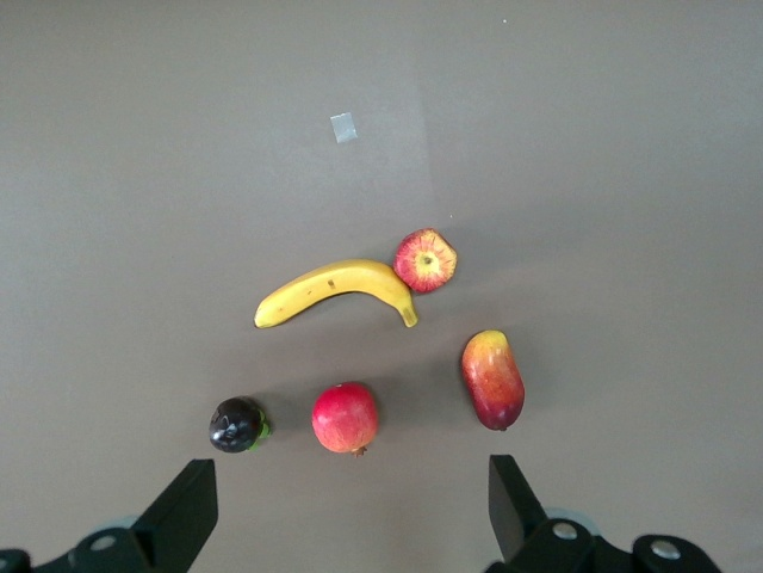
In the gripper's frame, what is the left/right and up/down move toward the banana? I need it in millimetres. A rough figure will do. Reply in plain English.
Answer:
Needs 26 millimetres left and 49 millimetres up to point at the banana.
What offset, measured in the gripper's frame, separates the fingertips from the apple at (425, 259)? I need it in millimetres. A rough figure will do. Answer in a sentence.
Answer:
Head 52 millimetres right, 67 millimetres up and 338 millimetres forward.
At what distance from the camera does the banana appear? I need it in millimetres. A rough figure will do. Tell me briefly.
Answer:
Roughly 519 millimetres.
